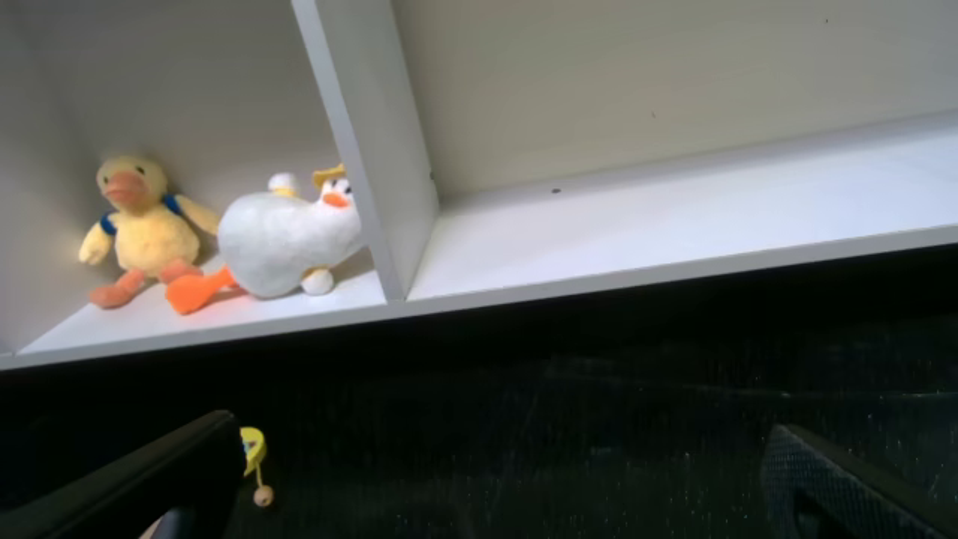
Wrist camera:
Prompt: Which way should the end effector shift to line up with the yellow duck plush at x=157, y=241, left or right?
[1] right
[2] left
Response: 2

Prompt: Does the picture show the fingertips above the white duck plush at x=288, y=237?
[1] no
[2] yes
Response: 1

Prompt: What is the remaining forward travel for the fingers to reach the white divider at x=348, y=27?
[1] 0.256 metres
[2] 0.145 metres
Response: 1

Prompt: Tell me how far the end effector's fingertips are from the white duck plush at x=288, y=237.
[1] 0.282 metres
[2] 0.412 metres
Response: 1

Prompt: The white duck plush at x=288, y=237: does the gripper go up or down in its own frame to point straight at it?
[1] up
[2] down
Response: 2

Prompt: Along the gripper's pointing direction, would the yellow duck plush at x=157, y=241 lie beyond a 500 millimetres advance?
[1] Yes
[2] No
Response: 2

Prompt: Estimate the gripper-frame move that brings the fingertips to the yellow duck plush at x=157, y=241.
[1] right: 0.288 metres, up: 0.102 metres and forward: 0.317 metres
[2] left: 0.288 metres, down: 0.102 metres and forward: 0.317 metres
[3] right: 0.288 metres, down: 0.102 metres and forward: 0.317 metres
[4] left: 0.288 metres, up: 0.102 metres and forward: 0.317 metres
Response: 2

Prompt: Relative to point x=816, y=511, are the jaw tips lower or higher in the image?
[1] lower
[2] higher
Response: 2

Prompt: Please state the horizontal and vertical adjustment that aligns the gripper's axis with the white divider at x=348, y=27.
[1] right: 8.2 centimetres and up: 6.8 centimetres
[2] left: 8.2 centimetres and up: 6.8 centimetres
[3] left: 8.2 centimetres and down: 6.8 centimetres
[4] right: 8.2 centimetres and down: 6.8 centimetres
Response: 2

